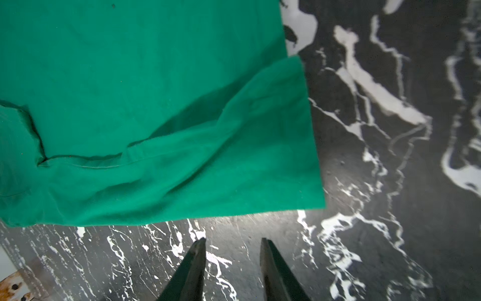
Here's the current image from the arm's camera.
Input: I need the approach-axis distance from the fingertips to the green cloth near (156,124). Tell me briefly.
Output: Around 9.7 cm to go.
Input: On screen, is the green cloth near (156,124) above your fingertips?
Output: Yes.
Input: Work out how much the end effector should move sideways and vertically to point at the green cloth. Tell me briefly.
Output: 7.8 cm left and 3.6 cm up in the gripper's frame.
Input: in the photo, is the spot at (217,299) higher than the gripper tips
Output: No.
